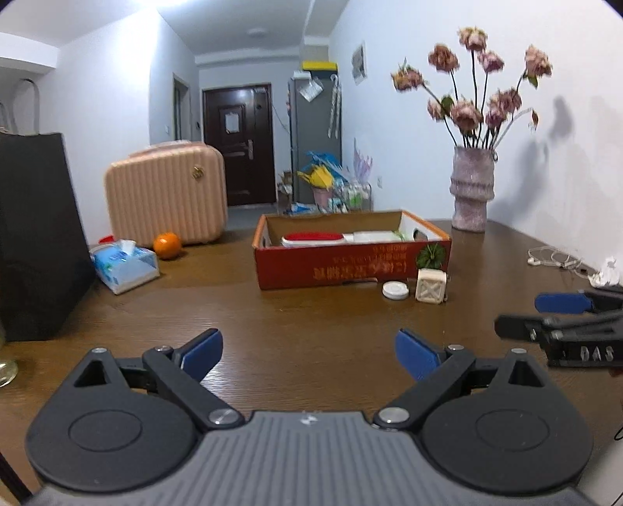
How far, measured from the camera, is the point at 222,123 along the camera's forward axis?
4.381 meters

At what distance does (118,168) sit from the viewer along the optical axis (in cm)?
56.4

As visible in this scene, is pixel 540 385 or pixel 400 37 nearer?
pixel 540 385

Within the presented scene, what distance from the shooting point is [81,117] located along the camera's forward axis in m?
2.090

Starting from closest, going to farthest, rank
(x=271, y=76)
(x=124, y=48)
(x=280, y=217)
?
(x=280, y=217) → (x=124, y=48) → (x=271, y=76)

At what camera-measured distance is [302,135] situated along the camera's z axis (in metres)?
3.022

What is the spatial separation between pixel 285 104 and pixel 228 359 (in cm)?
492.2

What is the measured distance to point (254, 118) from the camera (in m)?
4.432

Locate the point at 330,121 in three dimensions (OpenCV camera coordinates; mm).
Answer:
(231, -1542, 2990)

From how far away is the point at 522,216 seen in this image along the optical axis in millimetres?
742

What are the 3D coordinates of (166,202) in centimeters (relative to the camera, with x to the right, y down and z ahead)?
(-33.9, -13.3, 61.9)

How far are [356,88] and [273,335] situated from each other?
258.9 cm

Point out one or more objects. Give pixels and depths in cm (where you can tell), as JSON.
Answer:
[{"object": "white tub", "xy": [372, 236]}, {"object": "tissue pack", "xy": [124, 265], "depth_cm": 44.7}, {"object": "red cardboard box", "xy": [351, 269], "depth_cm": 45.3}, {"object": "pink suitcase", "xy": [166, 199], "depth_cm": 61.6}, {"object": "white round lid", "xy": [395, 290], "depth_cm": 42.4}, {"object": "black paper bag", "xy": [35, 234]}]

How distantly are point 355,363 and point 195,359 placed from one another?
0.221 meters

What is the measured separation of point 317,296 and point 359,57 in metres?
2.383

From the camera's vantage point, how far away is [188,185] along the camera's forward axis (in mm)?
615

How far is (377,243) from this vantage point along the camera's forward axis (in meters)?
0.439

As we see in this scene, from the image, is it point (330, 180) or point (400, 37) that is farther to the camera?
point (330, 180)
